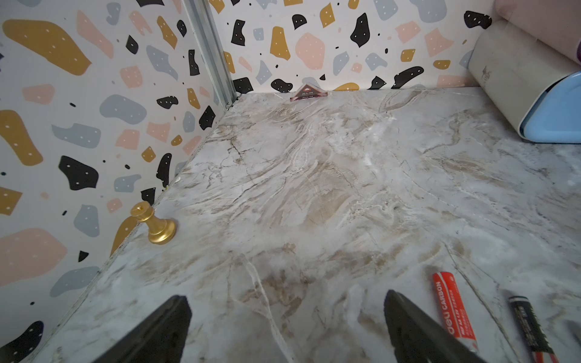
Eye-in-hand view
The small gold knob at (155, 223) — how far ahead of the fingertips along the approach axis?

117 mm

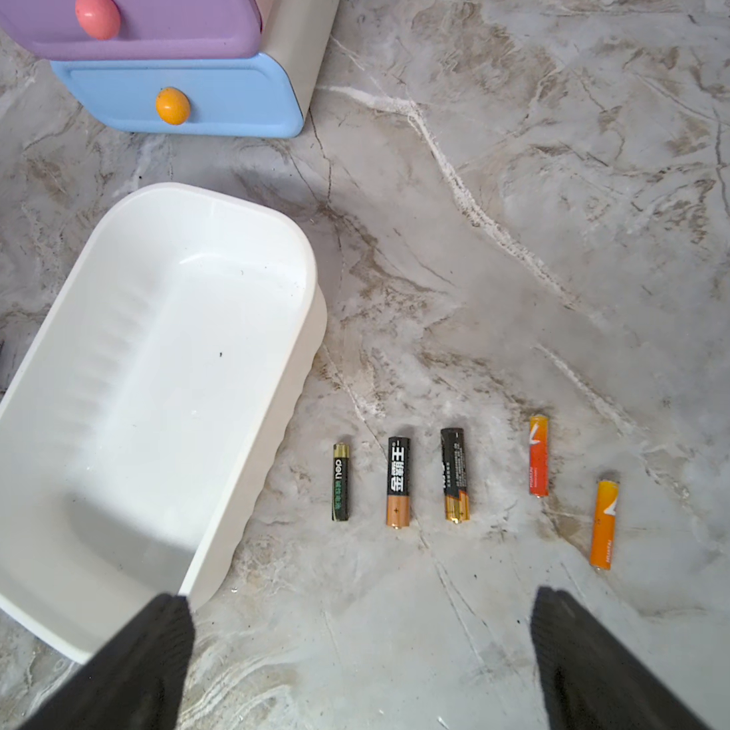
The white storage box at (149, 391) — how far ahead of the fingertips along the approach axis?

220 mm

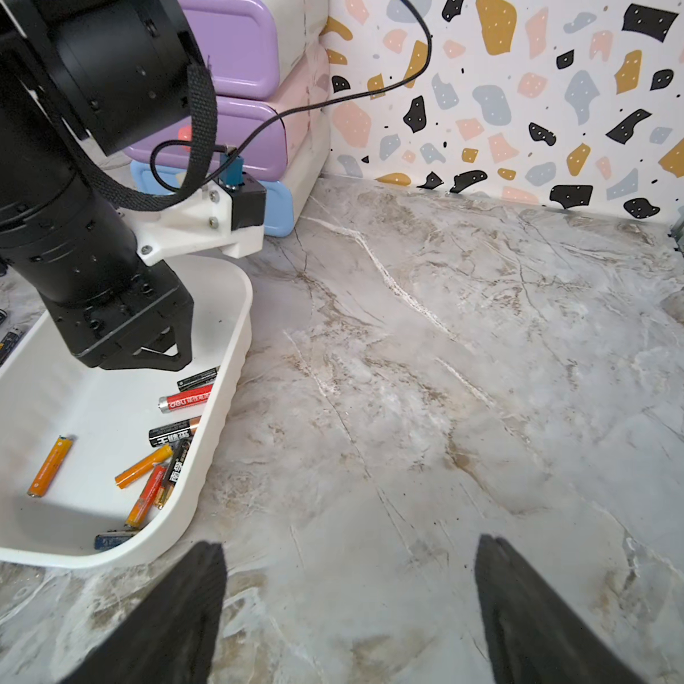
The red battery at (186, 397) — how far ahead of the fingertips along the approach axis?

214 mm

